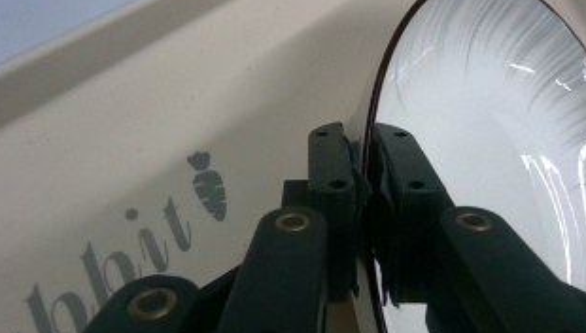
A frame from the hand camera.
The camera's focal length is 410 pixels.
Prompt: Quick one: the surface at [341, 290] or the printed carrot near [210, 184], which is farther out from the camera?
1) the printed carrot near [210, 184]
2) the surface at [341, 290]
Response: 1) the printed carrot near [210, 184]

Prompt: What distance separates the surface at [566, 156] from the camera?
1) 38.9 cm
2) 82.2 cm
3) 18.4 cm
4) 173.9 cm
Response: 3) 18.4 cm

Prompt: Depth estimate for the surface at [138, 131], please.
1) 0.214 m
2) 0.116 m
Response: 2) 0.116 m

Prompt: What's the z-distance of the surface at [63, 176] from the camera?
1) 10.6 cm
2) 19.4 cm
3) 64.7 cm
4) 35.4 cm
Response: 1) 10.6 cm

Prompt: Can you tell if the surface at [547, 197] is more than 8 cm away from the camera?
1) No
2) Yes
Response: 2) Yes

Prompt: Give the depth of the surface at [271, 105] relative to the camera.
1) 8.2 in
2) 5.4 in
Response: 2) 5.4 in

